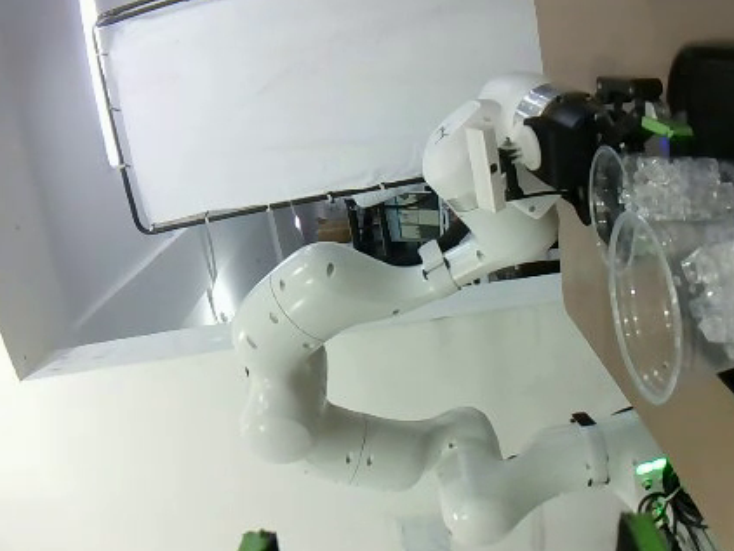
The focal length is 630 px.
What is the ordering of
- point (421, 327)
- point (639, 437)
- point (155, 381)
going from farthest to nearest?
point (155, 381) → point (421, 327) → point (639, 437)

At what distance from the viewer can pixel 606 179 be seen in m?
0.489

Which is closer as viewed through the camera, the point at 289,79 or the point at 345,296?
the point at 345,296

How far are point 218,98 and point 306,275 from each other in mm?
1848

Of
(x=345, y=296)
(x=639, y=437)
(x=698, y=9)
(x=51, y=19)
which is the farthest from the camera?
(x=51, y=19)

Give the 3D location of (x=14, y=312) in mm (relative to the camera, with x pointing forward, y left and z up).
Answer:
(2202, 1414, -112)

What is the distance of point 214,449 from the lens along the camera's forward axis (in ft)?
7.137

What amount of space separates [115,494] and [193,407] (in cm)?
57.6

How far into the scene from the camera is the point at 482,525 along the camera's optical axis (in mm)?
801

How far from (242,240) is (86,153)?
242.4cm

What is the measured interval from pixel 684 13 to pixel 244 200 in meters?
2.173

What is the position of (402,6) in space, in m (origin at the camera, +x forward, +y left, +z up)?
(2.195, -0.123, 1.027)

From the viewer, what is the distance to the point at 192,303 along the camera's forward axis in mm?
4187

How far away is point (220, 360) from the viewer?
207.7 cm

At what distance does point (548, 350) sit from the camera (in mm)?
1927

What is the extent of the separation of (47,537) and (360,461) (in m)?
2.234

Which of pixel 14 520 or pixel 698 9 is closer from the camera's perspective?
pixel 698 9

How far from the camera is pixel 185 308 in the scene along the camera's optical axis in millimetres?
4086

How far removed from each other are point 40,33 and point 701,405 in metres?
3.130

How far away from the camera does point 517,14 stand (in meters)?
2.171

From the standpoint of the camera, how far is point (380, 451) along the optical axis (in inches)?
34.72

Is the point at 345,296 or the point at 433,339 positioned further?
the point at 433,339

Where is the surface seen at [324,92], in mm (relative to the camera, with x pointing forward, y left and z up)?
(2317, 168, 707)
